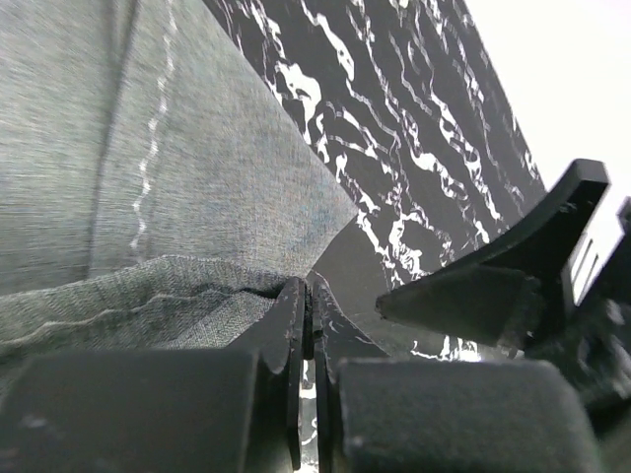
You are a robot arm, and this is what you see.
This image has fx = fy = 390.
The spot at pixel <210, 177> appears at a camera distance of 0.233m.
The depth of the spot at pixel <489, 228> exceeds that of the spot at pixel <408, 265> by 0.076m.
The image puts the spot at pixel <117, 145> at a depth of 0.204m.
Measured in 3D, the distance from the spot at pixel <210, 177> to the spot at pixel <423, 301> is 0.142m.
